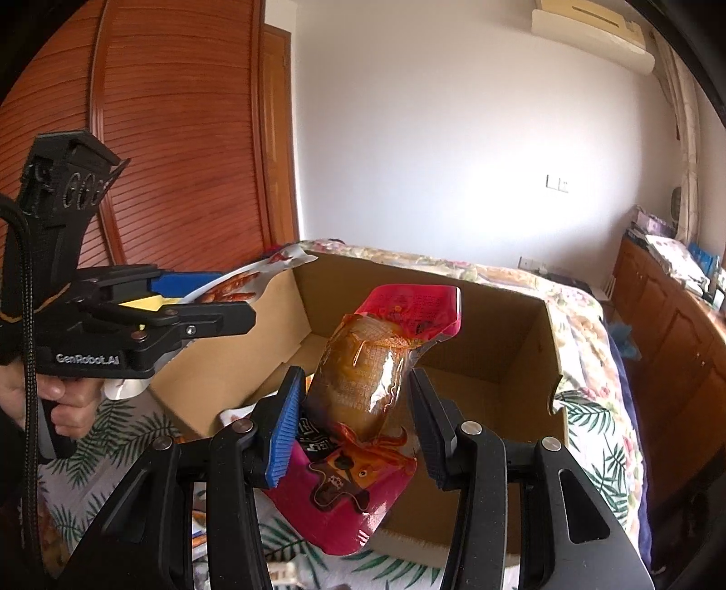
What is the depth value of the surface at (447, 163)?
Answer: 5.3 feet
The surface at (485, 122) is how far from the surface at (260, 473)?
Answer: 6.3 feet
From the camera, how far is the surface at (583, 376)?
Answer: 2.0 feet
For this image, determine the depth of the surface at (391, 127).
Answer: 5.3 feet
